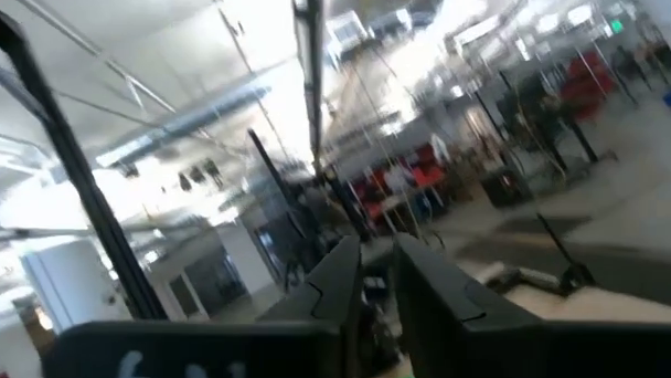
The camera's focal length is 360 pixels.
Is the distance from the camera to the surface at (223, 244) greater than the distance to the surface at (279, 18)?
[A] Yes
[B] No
A
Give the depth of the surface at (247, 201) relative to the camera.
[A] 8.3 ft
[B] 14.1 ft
B
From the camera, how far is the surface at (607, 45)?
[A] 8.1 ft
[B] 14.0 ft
B
